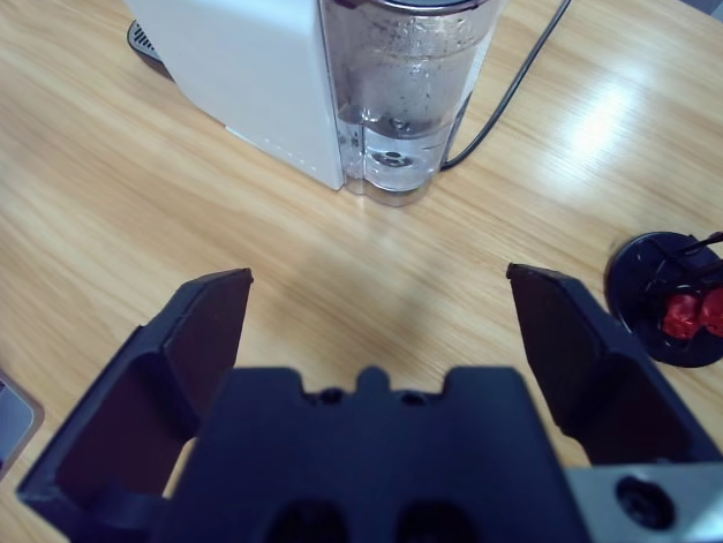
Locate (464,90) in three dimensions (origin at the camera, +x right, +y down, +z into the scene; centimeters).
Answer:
(6.1, -10.7, 20.5)

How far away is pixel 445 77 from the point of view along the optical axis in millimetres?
177

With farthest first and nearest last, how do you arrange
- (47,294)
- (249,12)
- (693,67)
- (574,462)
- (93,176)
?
(693,67) > (93,176) > (47,294) > (574,462) > (249,12)

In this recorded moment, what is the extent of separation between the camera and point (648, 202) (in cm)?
29.6

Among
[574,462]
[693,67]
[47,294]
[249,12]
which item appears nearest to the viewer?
[249,12]

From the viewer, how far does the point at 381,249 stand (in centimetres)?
28.9

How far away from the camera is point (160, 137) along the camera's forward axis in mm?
328

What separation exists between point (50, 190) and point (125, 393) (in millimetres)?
354

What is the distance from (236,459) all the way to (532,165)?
33.9cm

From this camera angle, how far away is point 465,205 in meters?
0.300

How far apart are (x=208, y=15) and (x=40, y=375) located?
11.17 inches

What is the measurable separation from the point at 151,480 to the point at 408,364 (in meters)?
0.206

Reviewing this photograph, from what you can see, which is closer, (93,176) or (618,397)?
(618,397)

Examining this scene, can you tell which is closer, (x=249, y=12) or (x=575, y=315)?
(x=575, y=315)

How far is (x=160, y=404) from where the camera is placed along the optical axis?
0.076m

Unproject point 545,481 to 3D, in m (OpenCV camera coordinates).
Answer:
(0.023, 0.026, 0.041)

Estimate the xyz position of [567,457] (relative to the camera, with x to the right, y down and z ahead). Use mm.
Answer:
(143, 128, 226)

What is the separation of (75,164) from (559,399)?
0.413 meters

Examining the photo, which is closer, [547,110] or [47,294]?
[47,294]

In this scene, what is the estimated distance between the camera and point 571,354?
0.081 meters

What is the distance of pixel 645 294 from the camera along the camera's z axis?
0.856ft

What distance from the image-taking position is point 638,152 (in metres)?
0.312

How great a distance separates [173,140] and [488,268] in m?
0.306
